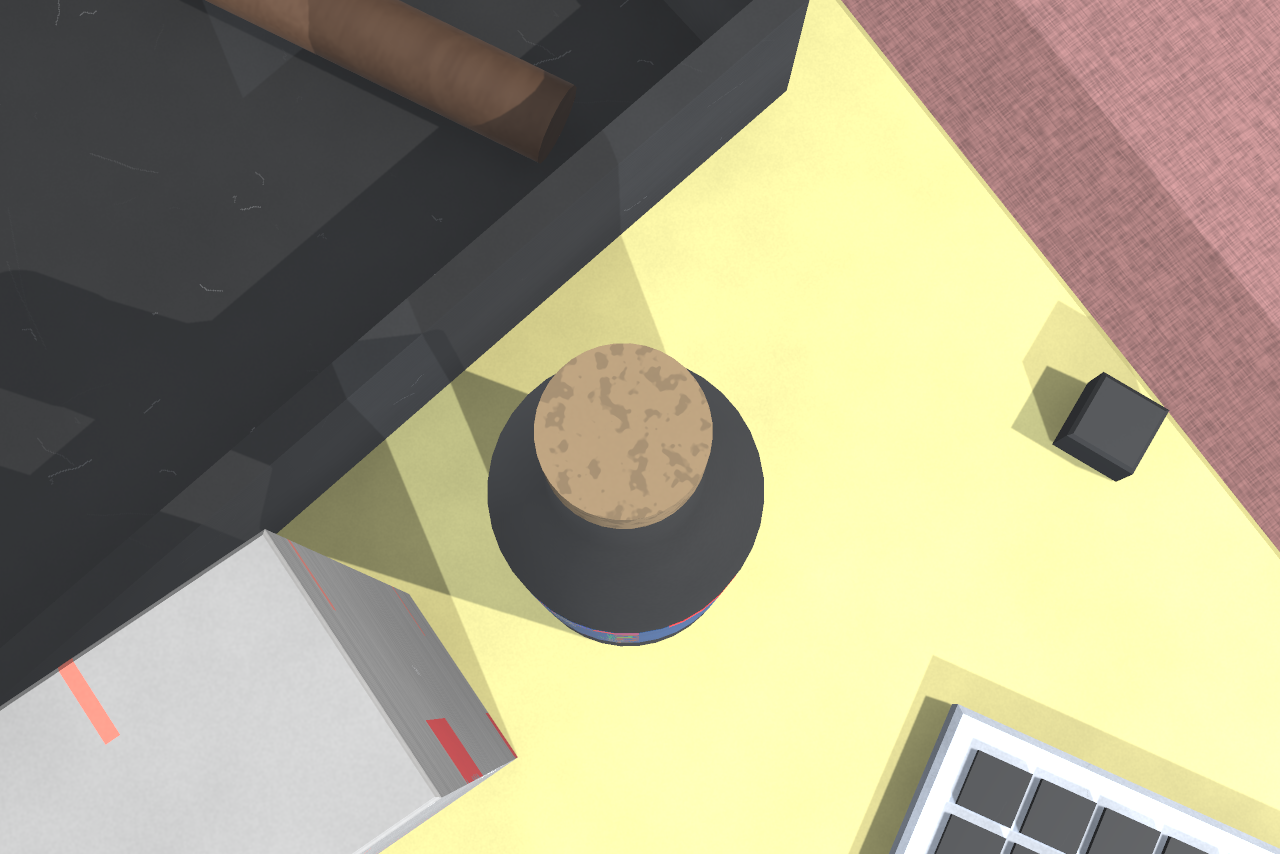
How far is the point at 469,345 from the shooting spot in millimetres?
529

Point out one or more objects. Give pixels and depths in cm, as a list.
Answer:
- cube (1110, 427): 52.9 cm

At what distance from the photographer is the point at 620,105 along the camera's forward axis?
560mm

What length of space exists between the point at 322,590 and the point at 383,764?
0.042 metres

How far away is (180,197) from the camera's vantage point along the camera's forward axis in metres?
0.556

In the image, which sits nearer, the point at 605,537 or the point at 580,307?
the point at 605,537

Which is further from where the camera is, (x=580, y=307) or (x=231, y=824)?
(x=580, y=307)

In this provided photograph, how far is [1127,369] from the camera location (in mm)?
553

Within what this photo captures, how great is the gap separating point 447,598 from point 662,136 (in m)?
0.148

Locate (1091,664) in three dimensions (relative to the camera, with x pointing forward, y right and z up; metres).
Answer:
(0.541, 0.129, -0.068)

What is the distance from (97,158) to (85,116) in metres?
0.013

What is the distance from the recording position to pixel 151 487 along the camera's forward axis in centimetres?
54.4

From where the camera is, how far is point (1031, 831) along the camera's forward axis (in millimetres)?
517

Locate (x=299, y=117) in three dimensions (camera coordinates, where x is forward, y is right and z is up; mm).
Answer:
(560, -101, 92)

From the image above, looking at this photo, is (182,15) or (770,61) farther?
(182,15)

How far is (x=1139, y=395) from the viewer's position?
1.739ft

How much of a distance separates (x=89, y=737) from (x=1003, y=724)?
283 mm

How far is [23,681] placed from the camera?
0.468m
